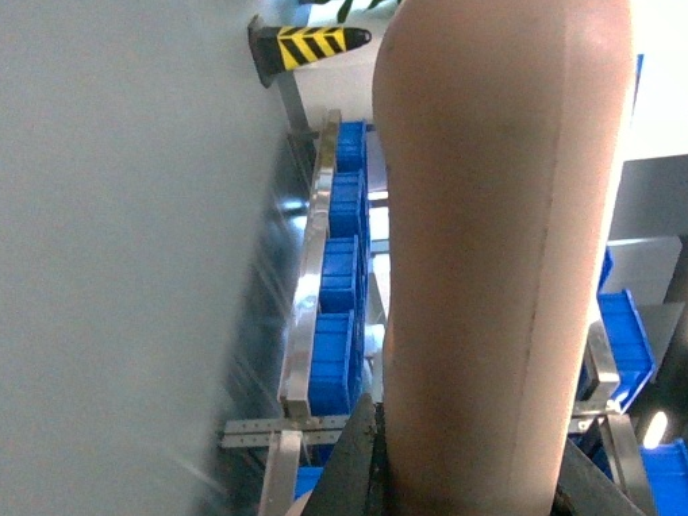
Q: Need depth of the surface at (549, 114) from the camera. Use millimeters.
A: 56
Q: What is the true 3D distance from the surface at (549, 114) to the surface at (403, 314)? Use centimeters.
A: 2.9
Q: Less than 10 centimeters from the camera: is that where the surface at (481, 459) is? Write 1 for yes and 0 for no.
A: 1
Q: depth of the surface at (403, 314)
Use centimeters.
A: 6.9
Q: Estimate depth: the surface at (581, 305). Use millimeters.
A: 64
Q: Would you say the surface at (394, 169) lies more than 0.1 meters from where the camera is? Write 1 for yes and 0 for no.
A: 0
